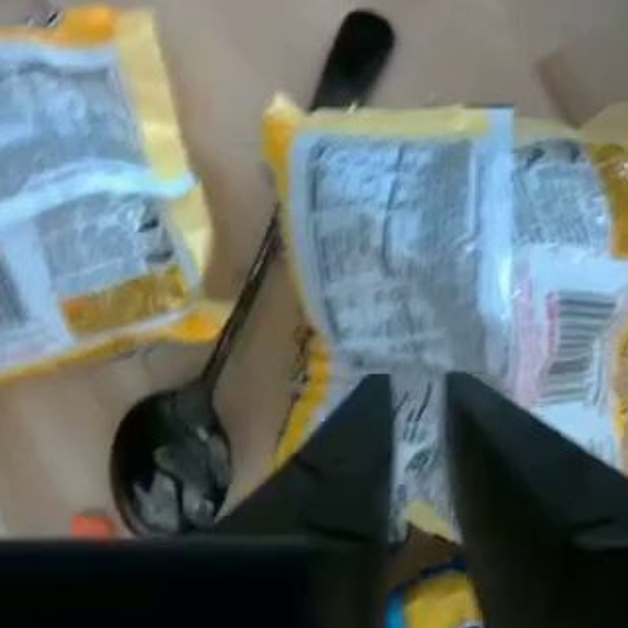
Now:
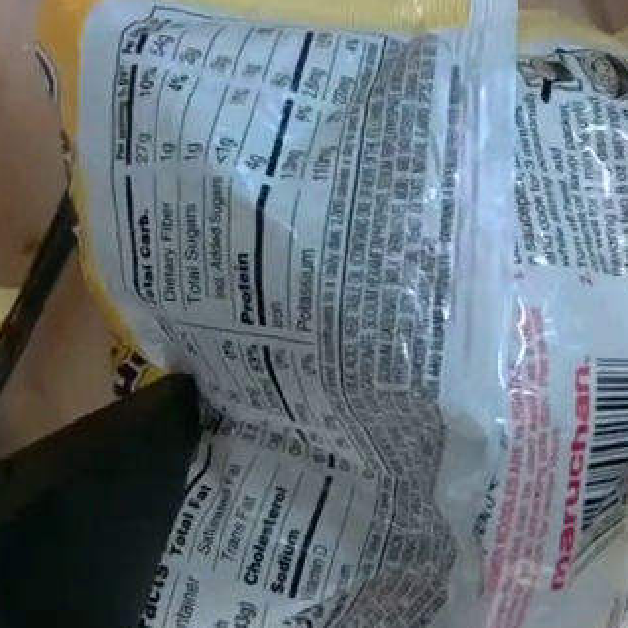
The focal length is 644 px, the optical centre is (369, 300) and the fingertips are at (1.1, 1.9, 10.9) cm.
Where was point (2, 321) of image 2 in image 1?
[229, 318]
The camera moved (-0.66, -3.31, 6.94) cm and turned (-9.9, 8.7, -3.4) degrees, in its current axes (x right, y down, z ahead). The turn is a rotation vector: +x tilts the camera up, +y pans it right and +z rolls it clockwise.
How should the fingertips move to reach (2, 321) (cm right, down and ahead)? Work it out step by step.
In image 1: (229, 318)
Lens distortion: small
With the camera's turn undone = (229, 318) rotated by (9.9, -8.7, 3.4) degrees = (122, 192)
Disparity in y = 192 - 321 = -129 px
Pixels from centre = 192 - 300 = -108 px
Depth = (focal length * move down - pixels from centre * move ahead) / disparity = (644 * (-3.31) - (-108) * 6.94) / (-129) = (-2131.64 - (-749.52)) / (-129) = -1382.12 / (-129) = 10.7 cm
Right of the camera = (x - centre x) * depth / focal length = (2 - 369) * 10.7 / 644 = -6.1 cm
Down from the camera = (y - centre y) * depth / focal length = (321 - 300) * 10.7 / 644 = 0.3 cm
From the fingertips = (right, down, depth) - fingertips = (-6.1, 0.3, 10.7) - (1.1, 1.9, 10.9) = (-7.2, -1.6, -0.2) cm
Between the fingers? no
